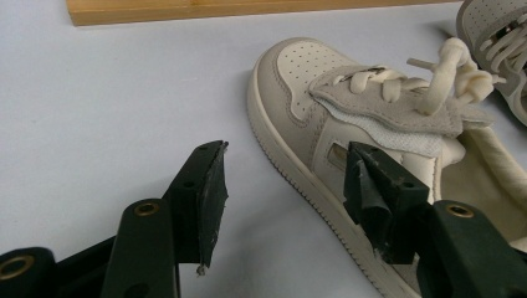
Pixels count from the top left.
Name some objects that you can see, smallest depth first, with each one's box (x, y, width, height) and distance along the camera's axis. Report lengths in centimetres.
1. beige sneaker: [247, 38, 280, 259]; 12.8 cm
2. beige sneaker: [457, 0, 70, 125]; 22.2 cm

